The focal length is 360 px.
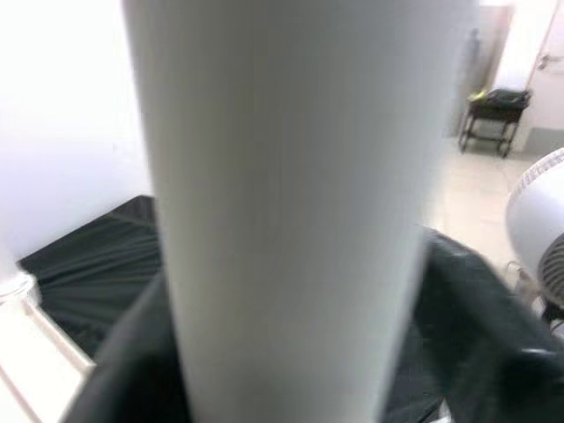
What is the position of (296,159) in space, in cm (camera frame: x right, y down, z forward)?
(0.2, -0.7, 4.7)

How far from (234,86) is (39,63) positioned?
2.041 feet

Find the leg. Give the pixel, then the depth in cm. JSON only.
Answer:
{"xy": [291, 212], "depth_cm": 5.0}

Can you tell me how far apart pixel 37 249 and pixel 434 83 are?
67.1cm

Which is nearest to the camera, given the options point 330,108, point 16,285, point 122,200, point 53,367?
point 330,108

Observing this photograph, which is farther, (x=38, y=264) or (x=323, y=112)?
(x=38, y=264)

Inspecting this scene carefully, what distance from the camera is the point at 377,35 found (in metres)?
0.04

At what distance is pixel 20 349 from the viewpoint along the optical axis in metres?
0.41

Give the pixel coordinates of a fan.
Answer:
[539, 228]

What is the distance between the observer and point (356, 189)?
5.0cm

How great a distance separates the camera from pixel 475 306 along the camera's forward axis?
6.2 cm

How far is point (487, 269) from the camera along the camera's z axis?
6.8 cm

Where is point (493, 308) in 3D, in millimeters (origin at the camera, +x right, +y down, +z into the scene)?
(36, 17, 61)

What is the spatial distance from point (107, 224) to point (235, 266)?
0.74 metres

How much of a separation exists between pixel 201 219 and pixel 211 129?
0.01 metres

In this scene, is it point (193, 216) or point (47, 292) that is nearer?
point (193, 216)

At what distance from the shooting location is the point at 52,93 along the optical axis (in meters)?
0.55

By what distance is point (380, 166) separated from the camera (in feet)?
0.17

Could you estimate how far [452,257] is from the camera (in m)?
0.07
